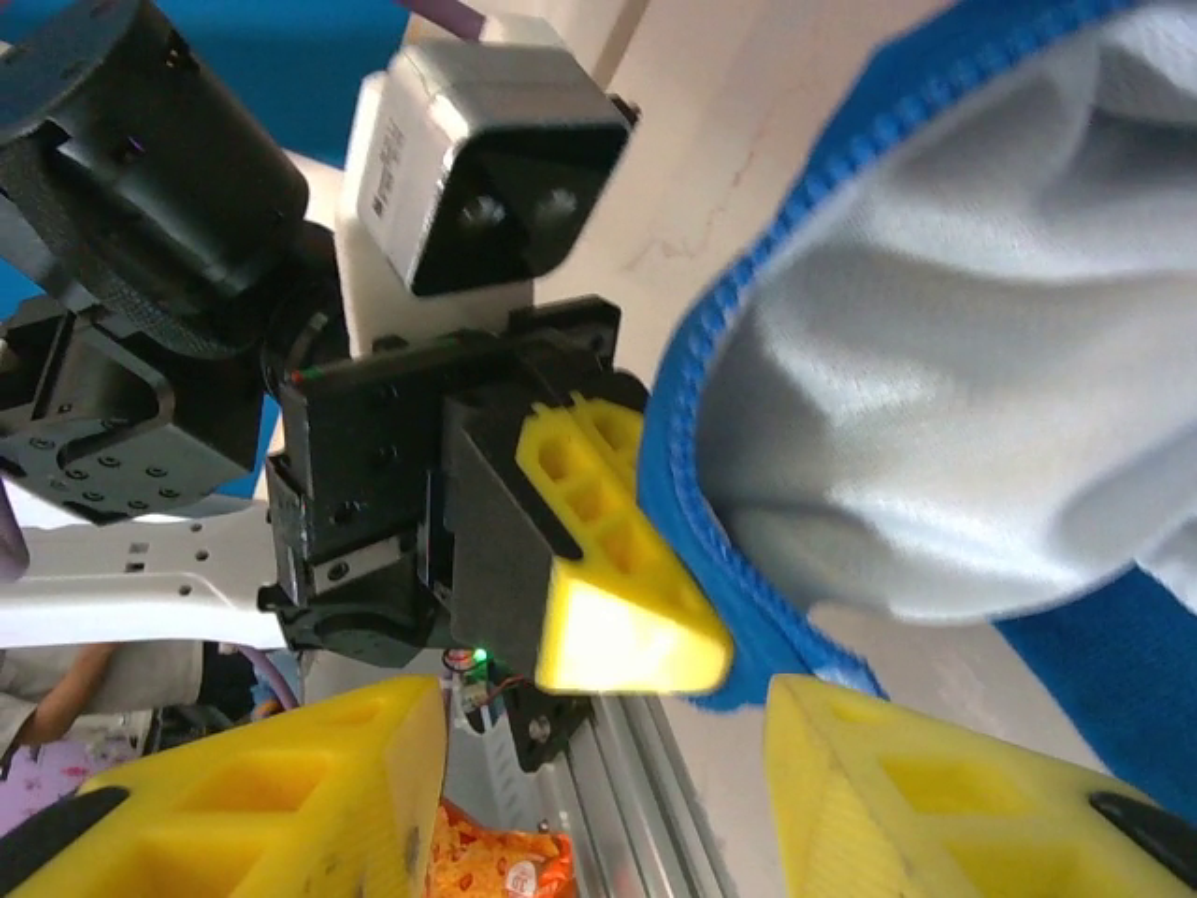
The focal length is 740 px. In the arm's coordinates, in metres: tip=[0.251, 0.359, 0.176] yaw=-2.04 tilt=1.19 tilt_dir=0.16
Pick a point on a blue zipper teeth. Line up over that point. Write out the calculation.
Blue zipper teeth: at (857, 158)
Spot straight below the gripper: (1156, 730)
Error right in the image: about 0.041 m, after correcting for the viewing angle (in raw pixels, the point is left of the landing spot)
Error up in the image: about 0.065 m
Image right, in the arm's axes = (cos(yaw), sin(yaw)) = (cos(-2.04), sin(-2.04)) = (-0.452, -0.892)
Image up, in the arm's axes = (-sin(yaw), cos(yaw)) = (0.892, -0.452)
Move = error right * image right + error up * image up = 0.041 * (-0.452, -0.892) + 0.065 * (0.892, -0.452) = (0.039, -0.066) m
Target = tip + move = (0.251, 0.359) + (0.039, -0.066) = (0.290, 0.293) m
Length of the move = sqrt(0.039^2 + (-0.066)^2) = 0.077 m
Lined up before the move (within 0.02 m)? 0.077 >= 0.02, so no
